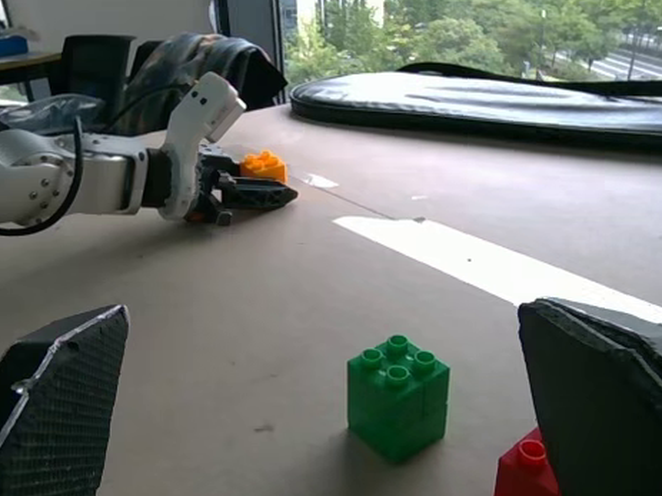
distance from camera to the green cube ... 24 cm
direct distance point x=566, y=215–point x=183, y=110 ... 33 cm
